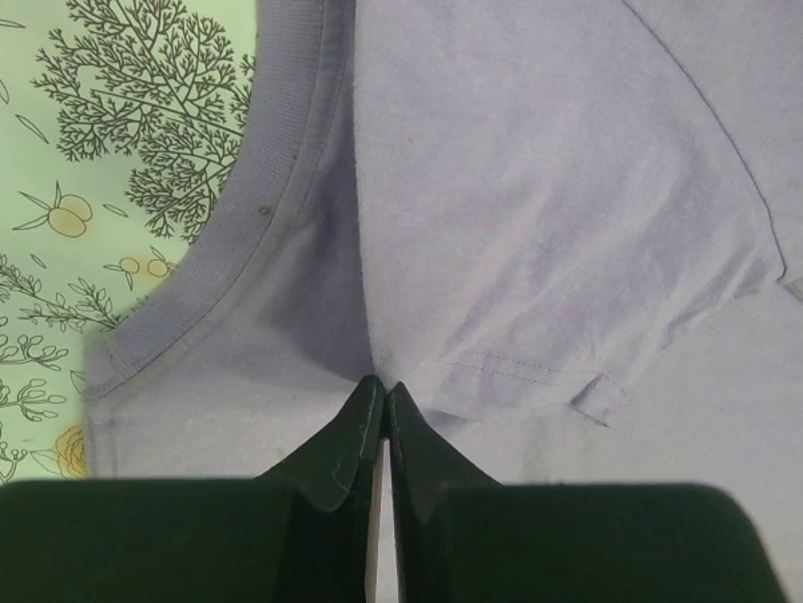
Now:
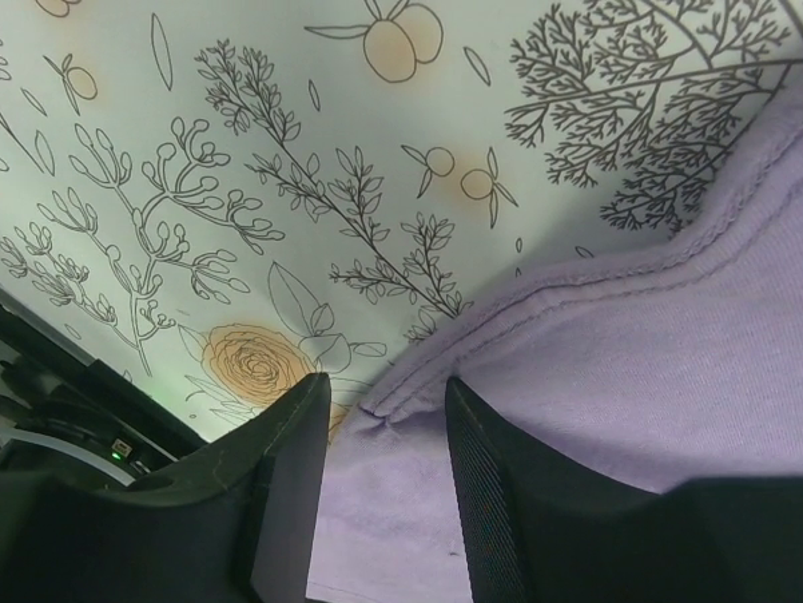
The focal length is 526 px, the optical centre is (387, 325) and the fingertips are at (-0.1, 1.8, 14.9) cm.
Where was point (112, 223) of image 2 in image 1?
out of view
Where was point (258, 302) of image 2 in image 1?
[76, 405]
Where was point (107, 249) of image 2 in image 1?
out of view
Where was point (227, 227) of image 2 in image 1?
[28, 363]
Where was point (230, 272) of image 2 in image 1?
[46, 392]
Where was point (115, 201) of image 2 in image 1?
out of view
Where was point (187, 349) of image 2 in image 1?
[45, 468]
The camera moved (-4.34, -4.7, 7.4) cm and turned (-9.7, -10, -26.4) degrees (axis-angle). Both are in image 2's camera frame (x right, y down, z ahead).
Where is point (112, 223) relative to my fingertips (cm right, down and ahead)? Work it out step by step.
Same point in image 1: out of view, so can't triangulate
Depth: about 14.0 cm
Right of the camera = (x - centre x) * depth / focal length = (112 - 387) * 14.0 / 526 = -7.3 cm
Down from the camera = (y - centre y) * depth / focal length = (223 - 325) * 14.0 / 526 = -2.7 cm
Offset = (right, down, depth) - fingertips = (-7.3, -2.7, 14.0) - (-0.1, 1.8, 14.9) = (-7.2, -4.5, -0.9) cm
Between the fingers? no
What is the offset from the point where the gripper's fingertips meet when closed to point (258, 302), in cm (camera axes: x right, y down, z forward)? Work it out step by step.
Same point in image 1: (76, 405)
Lens distortion: small
With the camera's turn undone = (76, 405) rotated by (9.7, 10, 26.4) degrees = (201, 200)
Disparity in y = 200 - 302 = -102 px
Pixels from centre = 200 - 325 = -125 px
Depth = (focal length * move down - pixels from centre * move ahead) / disparity = (526 * (-4.7) - (-125) * 7.4) / (-102) = (-2472.2 - (-925)) / (-102) = -1547.2 / (-102) = 15.2 cm
Right of the camera = (x - centre x) * depth / focal length = (258 - 387) * 15.2 / 526 = -3.7 cm
Down from the camera = (y - centre y) * depth / focal length = (302 - 325) * 15.2 / 526 = -0.7 cm
Offset = (right, down, depth) - fingertips = (-3.7, -0.7, 15.2) - (-0.1, 1.8, 14.9) = (-3.6, -2.5, 0.3) cm
Between the fingers? no
